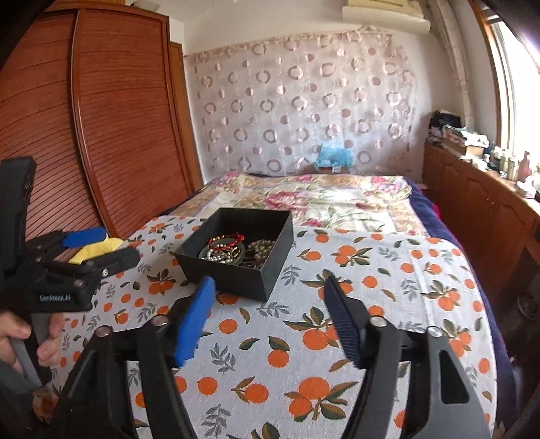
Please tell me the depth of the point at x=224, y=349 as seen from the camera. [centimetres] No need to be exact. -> About 19 cm.
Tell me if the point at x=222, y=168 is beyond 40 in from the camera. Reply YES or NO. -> YES.
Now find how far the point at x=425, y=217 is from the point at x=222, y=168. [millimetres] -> About 2043 mm.
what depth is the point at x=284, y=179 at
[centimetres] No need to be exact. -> About 141 cm.
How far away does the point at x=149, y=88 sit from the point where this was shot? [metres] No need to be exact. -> About 0.86 m.
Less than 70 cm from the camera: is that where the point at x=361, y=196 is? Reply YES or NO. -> NO.
